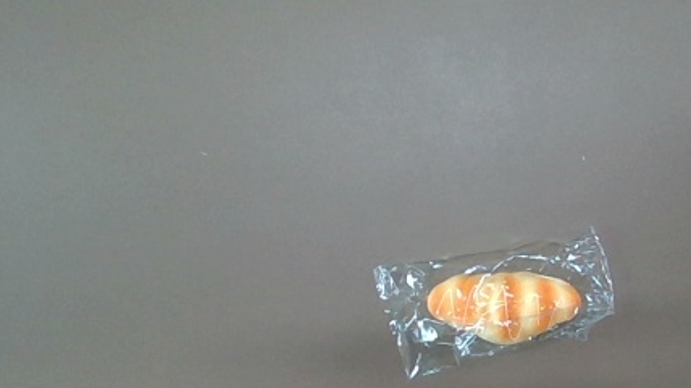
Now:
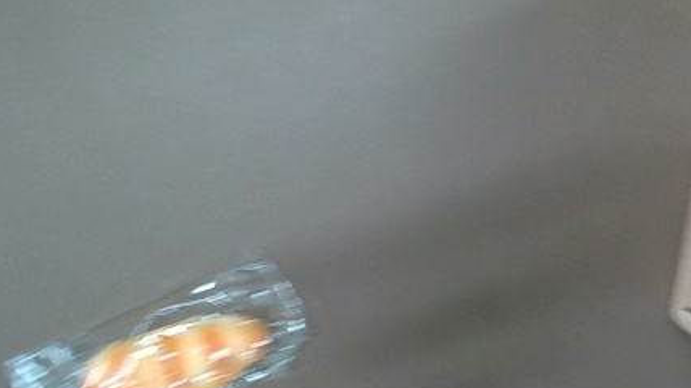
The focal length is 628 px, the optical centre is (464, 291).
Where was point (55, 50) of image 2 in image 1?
[503, 45]
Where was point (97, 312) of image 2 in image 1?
[459, 247]
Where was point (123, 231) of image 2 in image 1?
[501, 189]
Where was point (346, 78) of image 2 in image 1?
out of view
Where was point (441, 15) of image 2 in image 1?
out of view
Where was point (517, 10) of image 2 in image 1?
out of view
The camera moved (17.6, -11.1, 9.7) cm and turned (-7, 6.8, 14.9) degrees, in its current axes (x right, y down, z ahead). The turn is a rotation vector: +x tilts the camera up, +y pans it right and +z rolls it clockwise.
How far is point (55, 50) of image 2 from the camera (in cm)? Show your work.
Same point in image 1: (503, 45)
Lens distortion: small
Corrected for the turn = (503, 45) rotated by (7, -6.8, -14.9) degrees = (350, -41)
Shift in x = 350 - 55 = 295 px
Pixels from centre = 350 - 464 = -114 px
Depth = (focal length · move right - pixels from centre · move ahead) / shift = (628 · 17.6 - (-114) · 9.7) / 295 = (11052.8 - (-1105.8)) / 295 = 12158.6 / 295 = 41.2 cm
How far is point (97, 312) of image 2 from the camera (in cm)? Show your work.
Same point in image 1: (459, 247)
Lens distortion: small
Corrected for the turn = (459, 247) rotated by (7, -6.8, -14.9) degrees = (363, 182)
Shift in x = 363 - 97 = 266 px
Pixels from centre = 363 - 464 = -101 px
Depth = (focal length · move right - pixels from centre · move ahead) / shift = (628 · 17.6 - (-101) · 9.7) / 266 = (11052.8 - (-979.7)) / 266 = 12032.5 / 266 = 45.2 cm
